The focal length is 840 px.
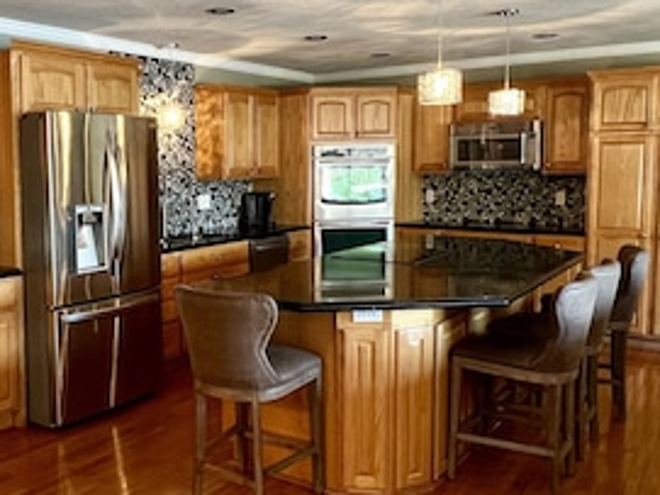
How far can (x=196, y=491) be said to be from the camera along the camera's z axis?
11.8ft

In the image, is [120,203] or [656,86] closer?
[120,203]

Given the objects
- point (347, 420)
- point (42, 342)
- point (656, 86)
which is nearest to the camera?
point (347, 420)

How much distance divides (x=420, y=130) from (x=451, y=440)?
178 inches

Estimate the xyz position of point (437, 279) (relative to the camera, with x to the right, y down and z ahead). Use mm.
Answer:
(507, 163, 4236)

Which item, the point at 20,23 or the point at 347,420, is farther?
the point at 20,23

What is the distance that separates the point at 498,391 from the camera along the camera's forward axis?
195 inches

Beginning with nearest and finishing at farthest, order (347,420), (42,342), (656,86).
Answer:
(347,420), (42,342), (656,86)

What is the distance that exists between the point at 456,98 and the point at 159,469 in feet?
7.82

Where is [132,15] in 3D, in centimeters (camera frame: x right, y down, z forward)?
(-121, -140, 514)

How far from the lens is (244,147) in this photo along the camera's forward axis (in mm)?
7411

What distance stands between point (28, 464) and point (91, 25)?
287cm

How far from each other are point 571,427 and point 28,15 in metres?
3.80

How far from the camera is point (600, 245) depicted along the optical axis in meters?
7.03

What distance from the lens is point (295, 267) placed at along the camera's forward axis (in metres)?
4.57

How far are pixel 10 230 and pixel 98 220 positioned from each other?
49 centimetres

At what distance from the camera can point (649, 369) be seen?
6.31 m

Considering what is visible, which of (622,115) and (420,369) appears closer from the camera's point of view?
(420,369)

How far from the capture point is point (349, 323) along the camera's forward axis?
371 cm

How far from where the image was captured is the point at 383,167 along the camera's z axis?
7.79m

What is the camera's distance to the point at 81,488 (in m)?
3.75

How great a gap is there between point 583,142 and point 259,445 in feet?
15.8

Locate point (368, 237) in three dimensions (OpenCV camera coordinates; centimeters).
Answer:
(33, -8, 792)
